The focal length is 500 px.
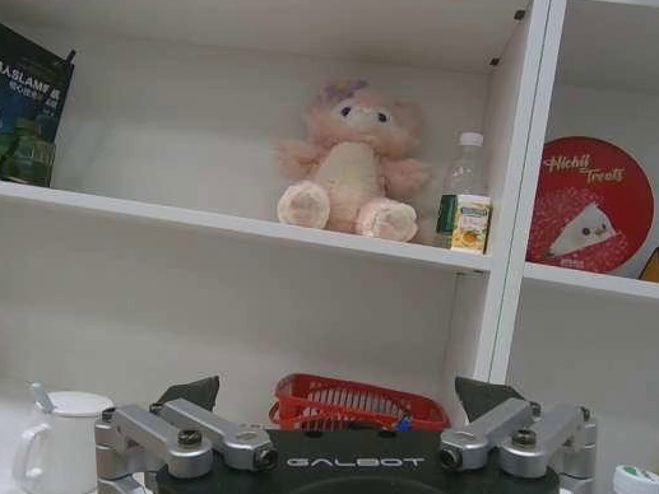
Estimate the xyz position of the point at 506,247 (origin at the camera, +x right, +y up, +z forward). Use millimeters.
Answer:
(214, -1, 610)

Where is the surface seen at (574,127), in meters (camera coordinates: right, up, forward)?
(0.411, 0.200, 0.856)

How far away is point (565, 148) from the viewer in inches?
30.66

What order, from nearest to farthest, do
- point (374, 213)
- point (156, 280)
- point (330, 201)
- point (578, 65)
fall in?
1. point (374, 213)
2. point (330, 201)
3. point (578, 65)
4. point (156, 280)

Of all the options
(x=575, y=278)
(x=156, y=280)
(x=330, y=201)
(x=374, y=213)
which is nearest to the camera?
(x=575, y=278)

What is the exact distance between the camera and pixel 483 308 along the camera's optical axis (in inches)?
24.26

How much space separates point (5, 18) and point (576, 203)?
3.503 feet

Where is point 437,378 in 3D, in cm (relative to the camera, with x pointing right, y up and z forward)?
(18.4, -22.5, 84.1)

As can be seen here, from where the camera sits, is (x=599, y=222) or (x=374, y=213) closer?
(x=374, y=213)

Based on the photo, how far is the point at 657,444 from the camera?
805 millimetres

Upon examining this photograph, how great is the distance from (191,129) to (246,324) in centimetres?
36.7

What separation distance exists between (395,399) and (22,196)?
645 mm

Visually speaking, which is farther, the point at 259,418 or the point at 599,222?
the point at 259,418

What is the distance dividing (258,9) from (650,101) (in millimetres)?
655

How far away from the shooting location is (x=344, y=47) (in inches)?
33.25

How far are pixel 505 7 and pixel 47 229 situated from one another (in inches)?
33.37

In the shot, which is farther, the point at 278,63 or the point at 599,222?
the point at 278,63

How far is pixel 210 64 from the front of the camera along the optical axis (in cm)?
91.1

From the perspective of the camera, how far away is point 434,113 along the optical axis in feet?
2.85

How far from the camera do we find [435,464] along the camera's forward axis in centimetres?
12.4

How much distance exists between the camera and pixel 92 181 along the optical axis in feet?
3.01

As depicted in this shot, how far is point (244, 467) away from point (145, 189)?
866mm

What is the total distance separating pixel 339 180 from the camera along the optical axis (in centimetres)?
74.2
